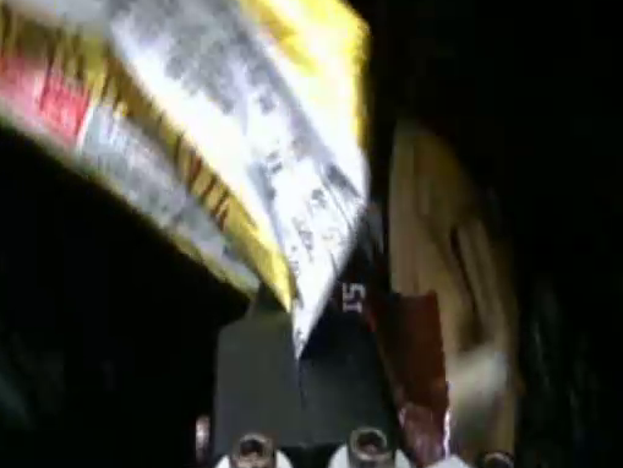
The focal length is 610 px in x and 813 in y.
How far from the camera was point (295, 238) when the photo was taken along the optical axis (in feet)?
0.403

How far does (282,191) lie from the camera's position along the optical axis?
0.125 metres

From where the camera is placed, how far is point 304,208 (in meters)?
0.123

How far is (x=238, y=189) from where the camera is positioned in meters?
0.127
